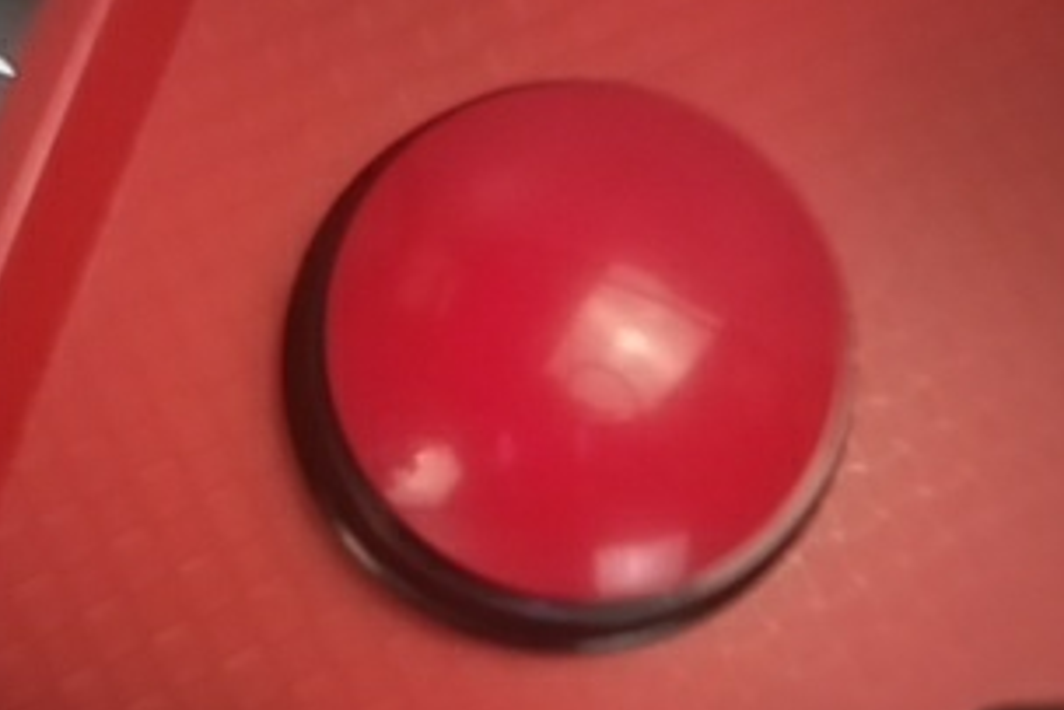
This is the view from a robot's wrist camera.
1. gripper aperture needed for the red button at x=572, y=337 (cm)?
Around 7.7 cm.
